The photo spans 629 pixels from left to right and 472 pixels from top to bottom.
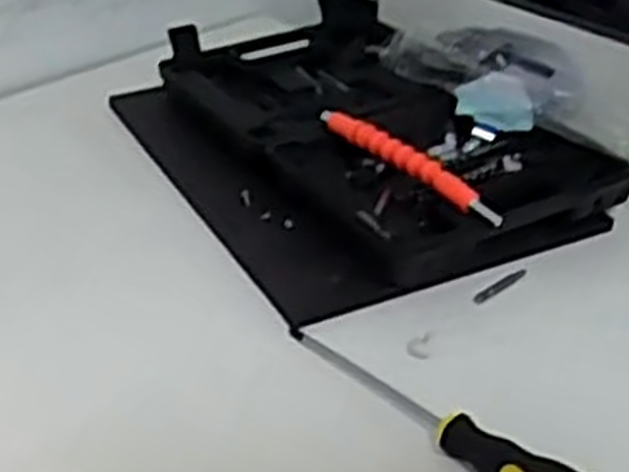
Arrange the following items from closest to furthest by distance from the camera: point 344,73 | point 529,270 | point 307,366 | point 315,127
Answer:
point 307,366 < point 529,270 < point 315,127 < point 344,73

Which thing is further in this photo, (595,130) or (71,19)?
(71,19)

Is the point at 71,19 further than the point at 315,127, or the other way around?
the point at 71,19

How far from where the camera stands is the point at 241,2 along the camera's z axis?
1.048 m

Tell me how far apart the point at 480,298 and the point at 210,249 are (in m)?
0.180

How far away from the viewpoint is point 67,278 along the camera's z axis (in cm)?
67.0

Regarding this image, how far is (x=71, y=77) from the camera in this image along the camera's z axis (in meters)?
0.891

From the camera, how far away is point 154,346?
2.066ft

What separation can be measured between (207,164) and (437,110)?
0.186 metres

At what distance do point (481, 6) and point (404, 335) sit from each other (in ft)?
1.169

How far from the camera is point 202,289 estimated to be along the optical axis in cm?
66.0

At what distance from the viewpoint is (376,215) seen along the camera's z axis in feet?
2.219

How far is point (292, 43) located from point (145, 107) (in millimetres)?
145

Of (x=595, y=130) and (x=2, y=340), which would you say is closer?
(x=2, y=340)

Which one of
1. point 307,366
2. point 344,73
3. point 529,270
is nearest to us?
point 307,366

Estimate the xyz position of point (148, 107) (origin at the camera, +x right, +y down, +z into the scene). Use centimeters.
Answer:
(-13.3, -10.3, 83.6)

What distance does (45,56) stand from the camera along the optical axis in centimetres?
89.8

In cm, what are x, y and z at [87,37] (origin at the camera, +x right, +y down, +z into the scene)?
(-20.4, -17.7, 93.5)

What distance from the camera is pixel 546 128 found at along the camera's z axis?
30.24 inches

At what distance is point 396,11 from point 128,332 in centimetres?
42.6

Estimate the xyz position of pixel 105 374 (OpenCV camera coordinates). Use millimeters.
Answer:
(-126, 83, 623)

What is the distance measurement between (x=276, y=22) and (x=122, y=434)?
1.777 feet

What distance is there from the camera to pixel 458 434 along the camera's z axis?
535 mm
